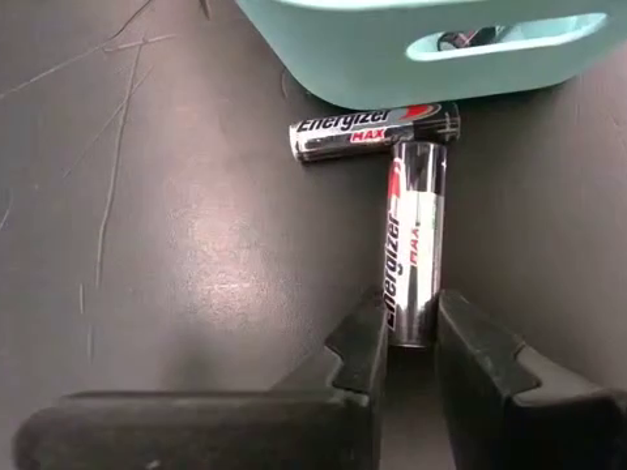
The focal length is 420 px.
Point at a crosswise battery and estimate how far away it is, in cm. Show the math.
Position in the image: (371, 128)
Endpoints: (290, 143), (460, 119)
Size in pixels = √((460 − 290)² + (143 − 119)²) = 172 px
Real size ≈ 4.1 cm
Depth = focal length × real size ÷ size in pixels = 420 × 4.1 ÷ 172 = 10.0 cm
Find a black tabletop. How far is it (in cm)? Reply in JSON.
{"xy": [143, 261], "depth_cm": 10.6}
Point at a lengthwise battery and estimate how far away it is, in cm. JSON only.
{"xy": [413, 242], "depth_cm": 9.8}
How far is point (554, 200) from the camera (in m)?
0.10
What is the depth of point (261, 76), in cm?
10.8
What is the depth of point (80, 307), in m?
0.11
